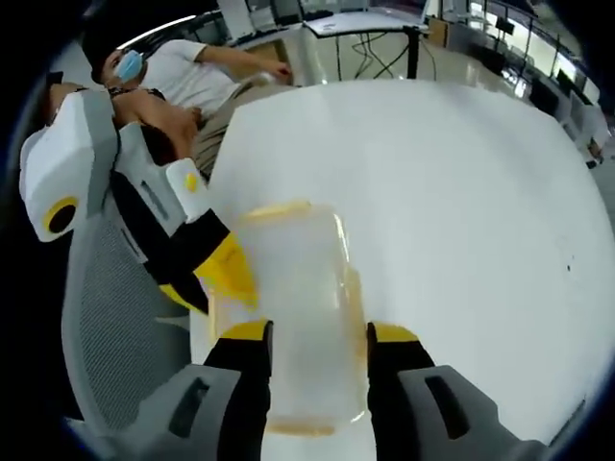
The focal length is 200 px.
### Of the spot at <266, 160> and the spot at <459, 181>, is the latter farther from the camera? Answer yes or no.
no

### Distance from the spot at <488, 232> to the spot at <456, 180>?
8.3 cm

### Is the spot at <241, 226> less than 17 cm from the camera? Answer yes or no.
no

